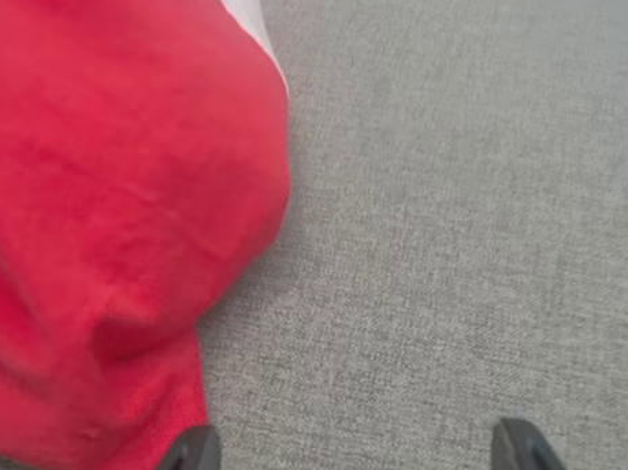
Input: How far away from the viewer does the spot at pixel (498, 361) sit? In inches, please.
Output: 5.7
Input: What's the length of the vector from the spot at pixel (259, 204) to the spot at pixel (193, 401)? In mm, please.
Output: 44
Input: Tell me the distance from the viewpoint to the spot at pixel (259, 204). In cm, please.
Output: 15.1
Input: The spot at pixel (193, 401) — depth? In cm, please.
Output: 13.9
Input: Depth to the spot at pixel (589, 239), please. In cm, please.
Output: 16.9
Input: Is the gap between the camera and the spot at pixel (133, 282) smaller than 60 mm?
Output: No
